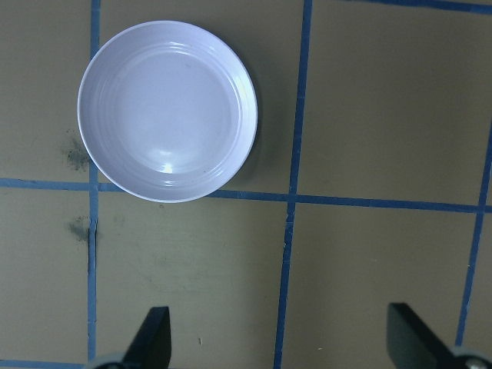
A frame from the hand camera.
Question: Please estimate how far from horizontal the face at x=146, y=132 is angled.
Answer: 1°

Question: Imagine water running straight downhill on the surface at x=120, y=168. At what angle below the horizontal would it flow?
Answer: 42°

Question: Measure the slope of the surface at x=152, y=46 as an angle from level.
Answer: 28°

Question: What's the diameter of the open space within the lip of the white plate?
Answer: 190 mm

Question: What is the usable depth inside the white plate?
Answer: 23 mm

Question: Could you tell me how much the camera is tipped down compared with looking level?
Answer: 82°

